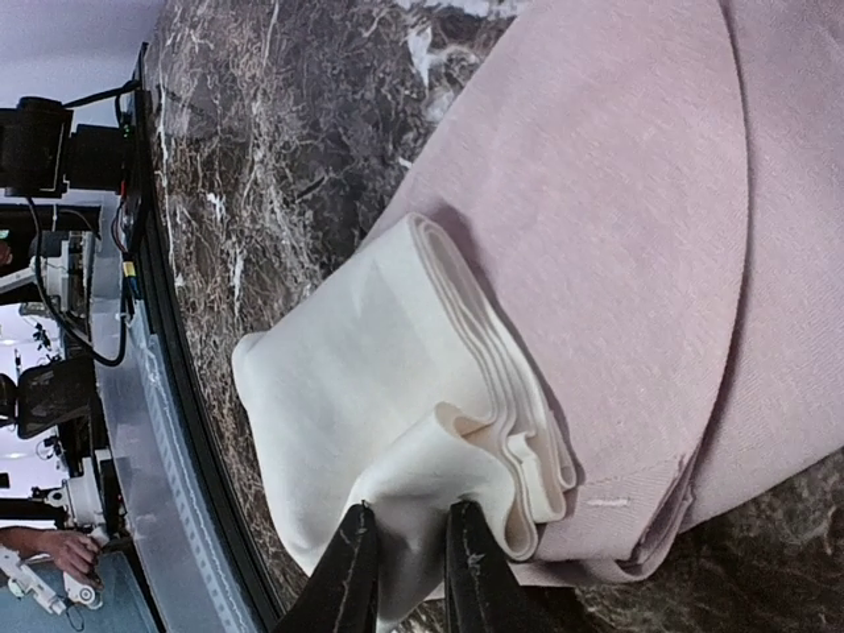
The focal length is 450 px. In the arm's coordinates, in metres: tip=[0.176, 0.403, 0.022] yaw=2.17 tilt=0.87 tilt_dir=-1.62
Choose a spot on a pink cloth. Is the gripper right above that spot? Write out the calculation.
Pink cloth: pixel (631, 174)
Where the gripper would land: (436, 534)
Gap right in the picture ≈ 0.046 m
Gap up in the picture ≈ 0.075 m
Picture right, in the arm's axes = (cos(yaw), sin(yaw)) = (cos(2.17), sin(2.17)) = (-0.564, 0.826)
Picture up, in the arm's axes = (-sin(yaw), cos(yaw)) = (-0.826, -0.564)
Move = gap right × picture right + gap up × picture up = 0.046 × (-0.564, 0.826) + 0.075 × (-0.826, -0.564) = (-0.088, -0.004) m
Target = tip + move = (0.176, 0.403) + (-0.088, -0.004) = (0.088, 0.399) m
Distance to move = √((-0.088)² + (-0.004)²) = 0.088 m
Lined up (within 0.02 m)? 0.088 ≥ 0.02, so no
